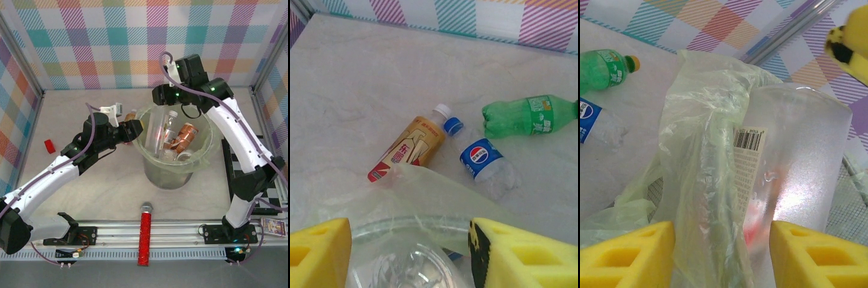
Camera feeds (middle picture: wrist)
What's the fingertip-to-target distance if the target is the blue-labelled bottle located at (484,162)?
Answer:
29.7 centimetres.
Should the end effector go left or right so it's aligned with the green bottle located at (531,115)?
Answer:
Right.
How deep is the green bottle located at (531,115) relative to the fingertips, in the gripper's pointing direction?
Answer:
28.1 centimetres.
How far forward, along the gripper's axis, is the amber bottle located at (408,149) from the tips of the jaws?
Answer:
28.4 centimetres.
